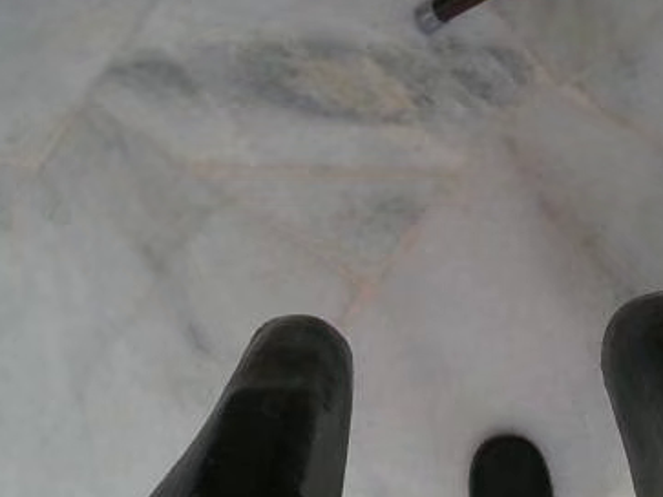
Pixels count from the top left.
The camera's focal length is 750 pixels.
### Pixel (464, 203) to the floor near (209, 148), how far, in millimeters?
Looks like 236 mm.

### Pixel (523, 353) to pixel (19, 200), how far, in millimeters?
Looks like 478 mm.

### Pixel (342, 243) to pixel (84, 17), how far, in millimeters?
Looks like 325 mm.

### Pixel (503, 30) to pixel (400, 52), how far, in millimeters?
Looks like 93 mm.

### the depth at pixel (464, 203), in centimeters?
64.7 cm, roughly.

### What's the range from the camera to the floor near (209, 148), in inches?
I'd say 27.5 in.

